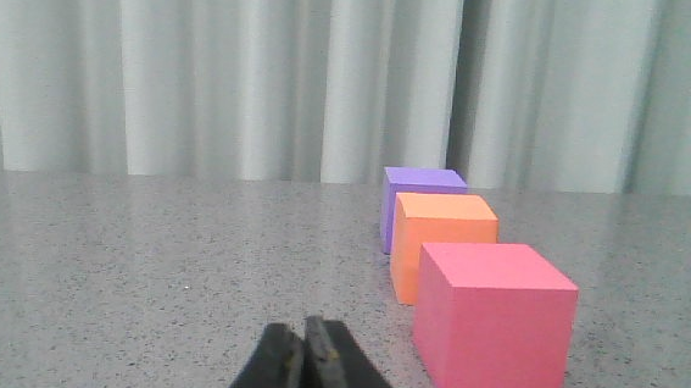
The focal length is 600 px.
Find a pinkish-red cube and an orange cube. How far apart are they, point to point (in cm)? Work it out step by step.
Pinkish-red cube: pixel (494, 312), depth ≈ 28.2 cm
Orange cube: pixel (427, 216), depth ≈ 37.9 cm
Gap across the image ≈ 4.8 cm
Depth gap = 37.9 − 28.2 = 9.7 cm
Total distance = √(gap across the image² + depth gap²) = √(4.8² + 9.7²) = 10.8 cm
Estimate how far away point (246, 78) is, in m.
0.68
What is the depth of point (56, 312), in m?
0.37
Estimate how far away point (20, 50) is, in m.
0.67
